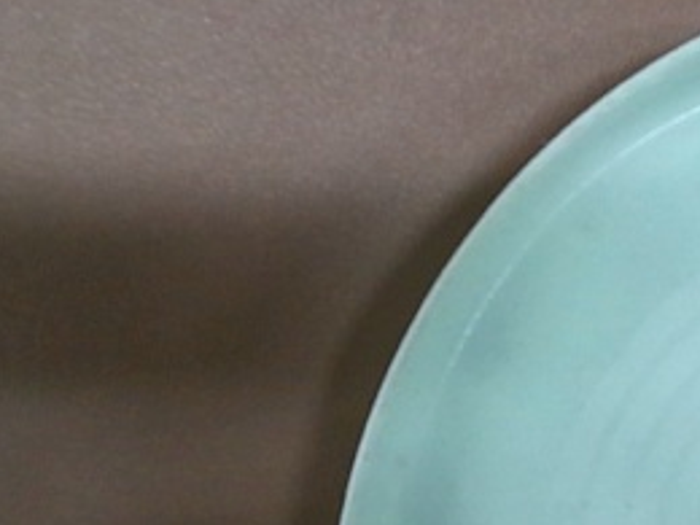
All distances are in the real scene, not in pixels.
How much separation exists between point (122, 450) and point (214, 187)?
0.039 meters

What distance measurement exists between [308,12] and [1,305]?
0.187 ft

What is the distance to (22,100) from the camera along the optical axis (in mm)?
143

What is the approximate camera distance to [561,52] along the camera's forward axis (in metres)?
0.152

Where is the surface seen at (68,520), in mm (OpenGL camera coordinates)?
(-39, -36, -150)

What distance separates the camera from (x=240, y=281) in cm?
15.0

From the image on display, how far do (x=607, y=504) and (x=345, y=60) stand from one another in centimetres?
7.9

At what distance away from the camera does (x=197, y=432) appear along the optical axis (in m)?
0.151

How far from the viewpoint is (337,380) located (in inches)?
6.03

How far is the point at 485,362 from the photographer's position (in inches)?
6.03

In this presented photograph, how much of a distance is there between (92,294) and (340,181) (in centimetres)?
3.7

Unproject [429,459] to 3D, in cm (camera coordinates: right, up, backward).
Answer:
(1.2, -2.9, -15.2)

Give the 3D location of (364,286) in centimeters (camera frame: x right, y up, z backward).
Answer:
(0.2, -0.4, -15.2)

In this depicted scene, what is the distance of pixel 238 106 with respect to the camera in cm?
14.6

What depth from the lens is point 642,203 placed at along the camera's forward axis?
154mm

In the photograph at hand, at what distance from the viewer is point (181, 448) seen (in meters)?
0.151

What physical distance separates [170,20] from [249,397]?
53 mm
